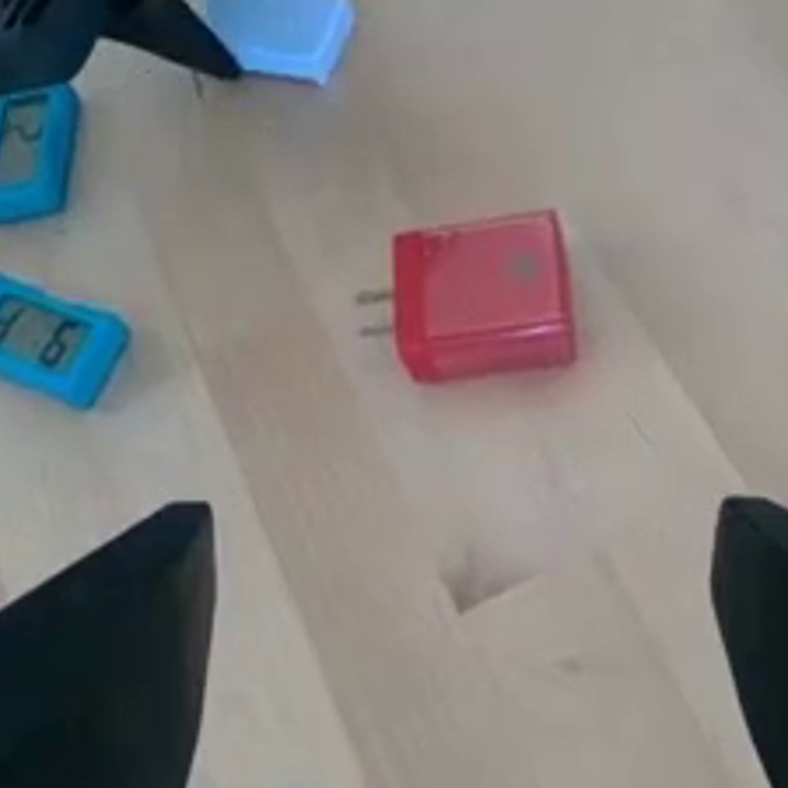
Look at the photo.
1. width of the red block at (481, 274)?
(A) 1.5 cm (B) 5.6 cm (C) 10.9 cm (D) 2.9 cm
(B)
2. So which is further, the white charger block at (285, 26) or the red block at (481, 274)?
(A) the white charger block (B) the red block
(A)
